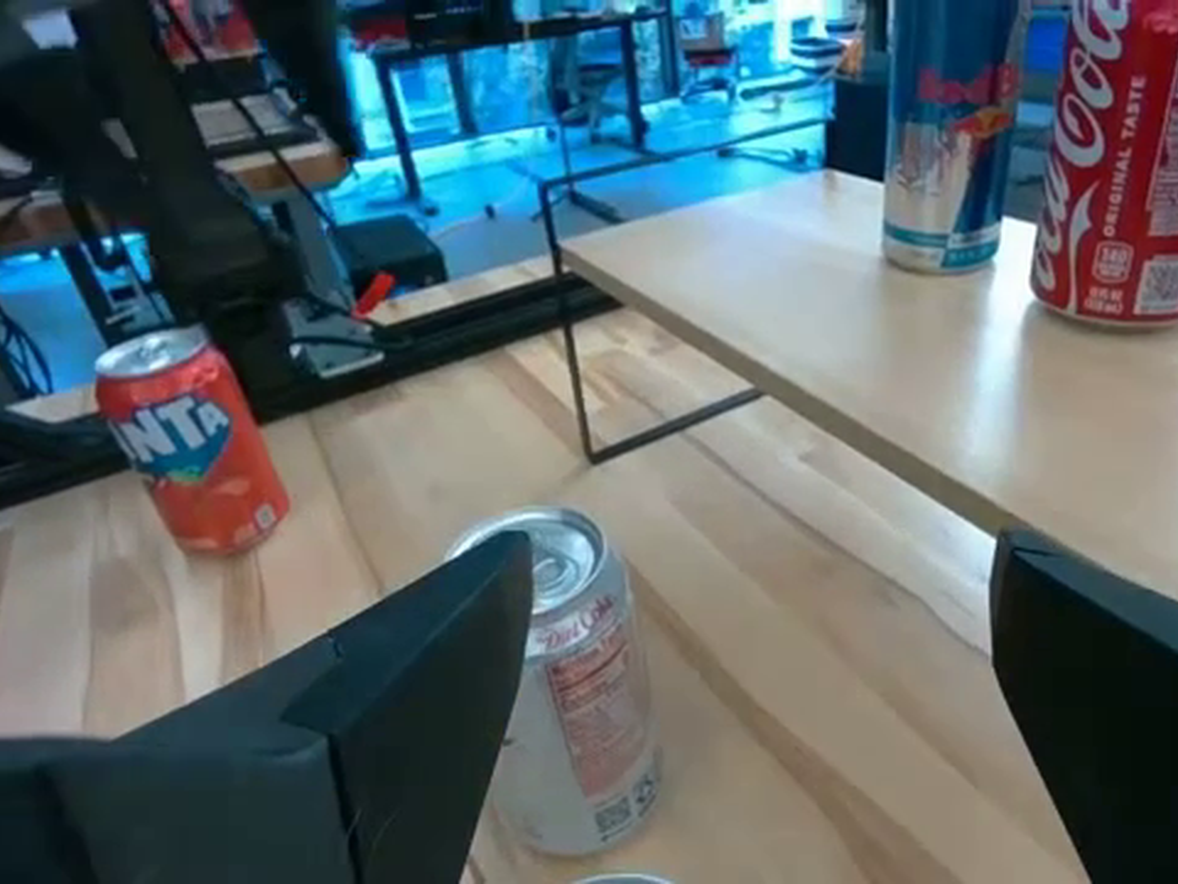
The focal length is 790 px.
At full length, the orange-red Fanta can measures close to 5.2 in.
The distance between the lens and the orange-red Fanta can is 16.7 in.
